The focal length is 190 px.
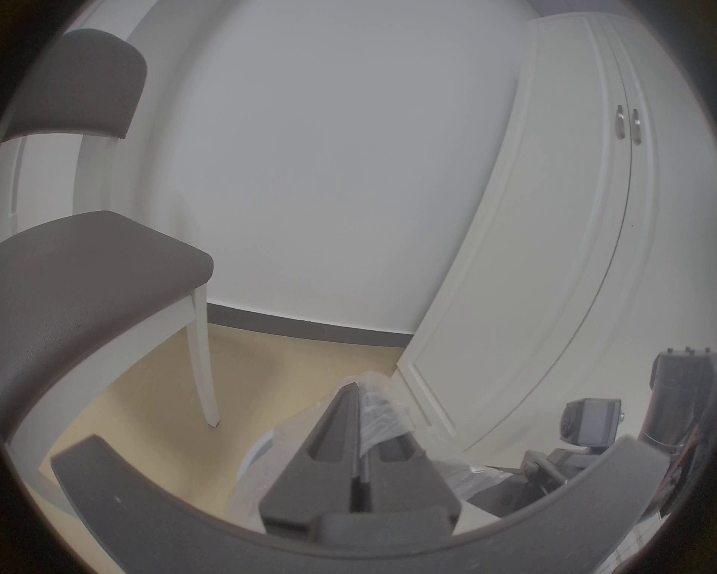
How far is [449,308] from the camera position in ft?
1.845

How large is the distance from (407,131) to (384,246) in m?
0.425

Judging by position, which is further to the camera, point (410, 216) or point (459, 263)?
point (410, 216)

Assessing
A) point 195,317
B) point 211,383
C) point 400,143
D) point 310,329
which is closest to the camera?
point 195,317

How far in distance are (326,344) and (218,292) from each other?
0.488 metres

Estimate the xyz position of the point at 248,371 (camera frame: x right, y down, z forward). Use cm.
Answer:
(-35.9, 27.3, 54.5)

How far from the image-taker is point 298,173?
522 millimetres

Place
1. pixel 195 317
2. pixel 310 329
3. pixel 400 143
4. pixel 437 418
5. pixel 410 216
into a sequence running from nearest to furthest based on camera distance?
pixel 195 317, pixel 437 418, pixel 400 143, pixel 410 216, pixel 310 329

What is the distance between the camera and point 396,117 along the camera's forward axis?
1.652 ft

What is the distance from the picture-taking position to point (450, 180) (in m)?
0.654

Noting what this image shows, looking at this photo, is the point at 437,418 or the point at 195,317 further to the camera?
the point at 437,418

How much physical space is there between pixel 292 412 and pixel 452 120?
3.733 ft

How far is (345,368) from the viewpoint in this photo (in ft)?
2.412

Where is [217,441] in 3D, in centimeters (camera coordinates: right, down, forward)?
(-33.8, 37.0, 31.7)

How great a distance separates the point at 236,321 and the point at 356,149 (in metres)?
0.749

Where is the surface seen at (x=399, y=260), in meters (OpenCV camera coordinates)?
(0.165, -0.109, 0.761)

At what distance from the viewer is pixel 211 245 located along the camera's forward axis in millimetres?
532

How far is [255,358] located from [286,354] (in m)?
0.115

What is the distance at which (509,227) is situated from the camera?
414 millimetres

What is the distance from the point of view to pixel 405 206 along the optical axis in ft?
2.178

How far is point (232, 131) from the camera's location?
403 millimetres

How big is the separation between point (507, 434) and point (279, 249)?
0.821m

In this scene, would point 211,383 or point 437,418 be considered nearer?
point 211,383
